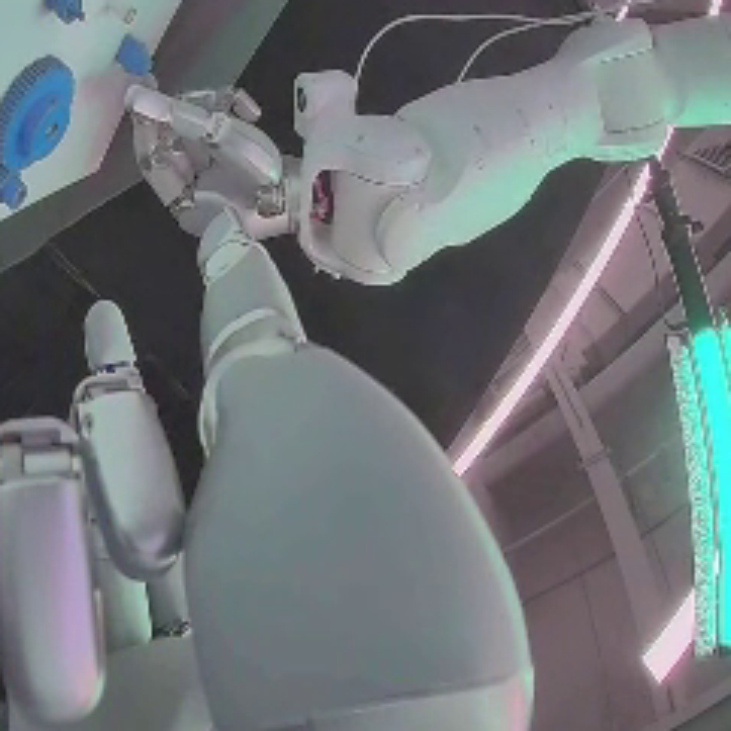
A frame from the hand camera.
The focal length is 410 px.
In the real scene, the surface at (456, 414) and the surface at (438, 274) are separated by 0.39 meters, point to point.
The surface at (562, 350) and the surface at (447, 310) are 1.98 meters apart.
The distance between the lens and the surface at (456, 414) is 1.40 meters.
